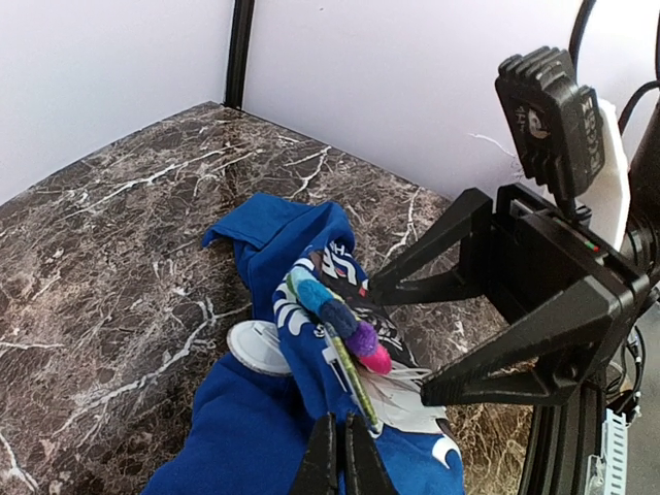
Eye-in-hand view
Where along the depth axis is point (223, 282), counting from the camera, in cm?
35.4 centimeters
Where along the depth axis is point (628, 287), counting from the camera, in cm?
10.7 centimeters
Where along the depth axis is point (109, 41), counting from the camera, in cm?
40.8 centimeters
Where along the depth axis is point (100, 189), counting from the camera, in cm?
41.8 centimeters
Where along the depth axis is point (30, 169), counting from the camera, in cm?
38.6 centimeters
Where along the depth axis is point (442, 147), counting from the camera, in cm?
57.8 centimeters
